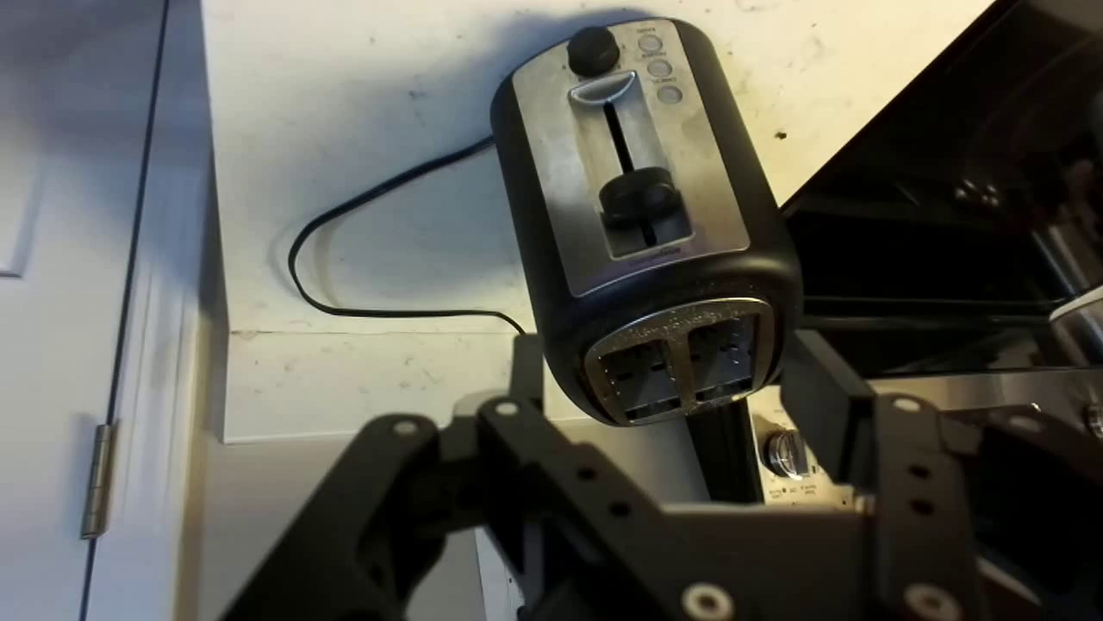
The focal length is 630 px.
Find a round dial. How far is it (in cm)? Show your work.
Pixel: (593, 52)
Edge pixels: (569, 61), (615, 43)
Apparent size = √((615 - 569)² + (61 - 43)²) = 49 px
Actual size ≈ 2.6 cm
Distance = focal length · actual size / apparent size = 630 · 2.6 / 49 = 33.4 cm
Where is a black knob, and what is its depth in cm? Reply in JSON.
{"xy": [640, 198], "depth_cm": 30.1}
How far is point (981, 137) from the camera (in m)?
1.055
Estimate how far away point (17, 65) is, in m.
0.687
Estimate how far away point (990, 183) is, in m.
1.109
